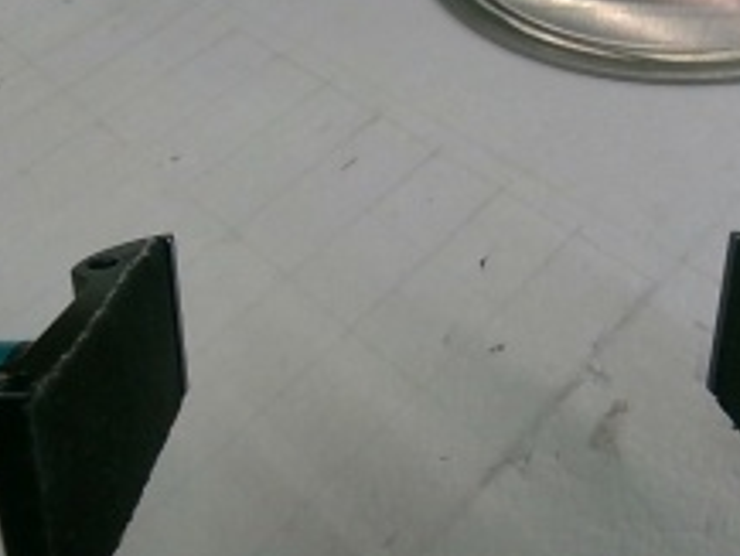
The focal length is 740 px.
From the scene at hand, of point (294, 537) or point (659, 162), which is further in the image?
point (659, 162)

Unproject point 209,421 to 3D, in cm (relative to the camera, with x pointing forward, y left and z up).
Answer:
(13.9, 3.0, -2.7)

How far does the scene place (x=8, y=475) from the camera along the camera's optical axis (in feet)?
0.212

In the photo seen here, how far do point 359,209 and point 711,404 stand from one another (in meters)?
0.080

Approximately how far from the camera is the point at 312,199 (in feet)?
0.550

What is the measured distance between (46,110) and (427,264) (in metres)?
0.118

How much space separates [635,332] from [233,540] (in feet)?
0.265

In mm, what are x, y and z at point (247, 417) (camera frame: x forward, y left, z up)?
(138, 23, -26)

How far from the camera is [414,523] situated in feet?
0.405

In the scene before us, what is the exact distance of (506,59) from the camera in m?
0.187

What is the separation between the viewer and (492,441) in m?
0.130

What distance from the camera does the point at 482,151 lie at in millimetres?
170

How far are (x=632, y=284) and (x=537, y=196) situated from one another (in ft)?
0.095

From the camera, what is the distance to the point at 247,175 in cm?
17.5

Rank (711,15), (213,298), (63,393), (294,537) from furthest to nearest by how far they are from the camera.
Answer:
(711,15) > (213,298) > (294,537) > (63,393)

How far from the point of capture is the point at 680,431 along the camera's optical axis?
0.126 meters

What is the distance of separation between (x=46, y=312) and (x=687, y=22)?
0.537 feet

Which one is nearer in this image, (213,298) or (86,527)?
(86,527)

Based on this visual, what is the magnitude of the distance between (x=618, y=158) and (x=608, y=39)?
0.121 ft

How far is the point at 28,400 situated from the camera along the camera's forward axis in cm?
6.4

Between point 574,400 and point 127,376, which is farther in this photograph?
point 574,400

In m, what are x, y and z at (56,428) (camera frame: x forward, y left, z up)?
(0.067, 0.028, -0.013)

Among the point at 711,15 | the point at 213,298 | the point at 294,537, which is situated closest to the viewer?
the point at 294,537
